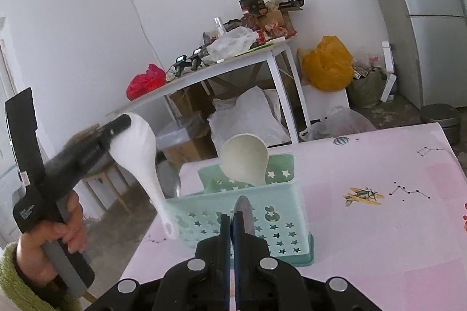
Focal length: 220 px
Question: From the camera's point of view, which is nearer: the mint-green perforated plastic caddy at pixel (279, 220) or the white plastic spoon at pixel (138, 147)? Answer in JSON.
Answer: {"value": "mint-green perforated plastic caddy"}

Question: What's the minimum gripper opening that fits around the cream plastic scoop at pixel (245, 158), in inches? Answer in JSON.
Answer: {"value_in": 2.3}

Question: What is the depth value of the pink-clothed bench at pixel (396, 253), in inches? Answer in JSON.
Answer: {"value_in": 8.5}

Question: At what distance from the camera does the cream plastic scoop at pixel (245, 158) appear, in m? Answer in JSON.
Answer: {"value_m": 0.256}

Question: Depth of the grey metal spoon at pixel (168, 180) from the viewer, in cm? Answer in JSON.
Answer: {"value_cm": 30.9}

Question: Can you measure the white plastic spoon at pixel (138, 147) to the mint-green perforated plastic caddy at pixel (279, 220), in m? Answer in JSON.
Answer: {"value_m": 0.197}

